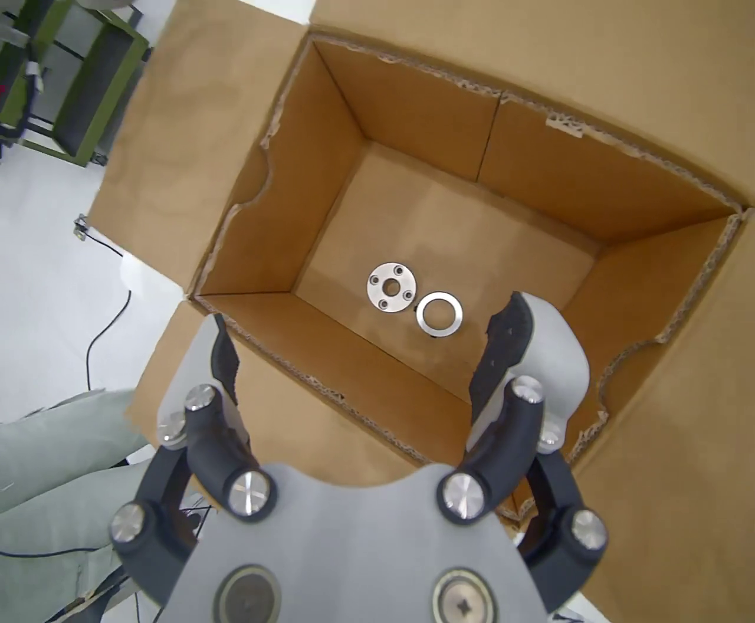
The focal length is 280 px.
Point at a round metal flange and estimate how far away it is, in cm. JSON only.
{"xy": [386, 273], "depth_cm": 31.9}
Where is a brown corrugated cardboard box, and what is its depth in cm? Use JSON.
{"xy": [575, 158], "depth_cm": 17.6}
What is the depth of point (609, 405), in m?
0.16
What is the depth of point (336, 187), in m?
0.34
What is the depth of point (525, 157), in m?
0.21
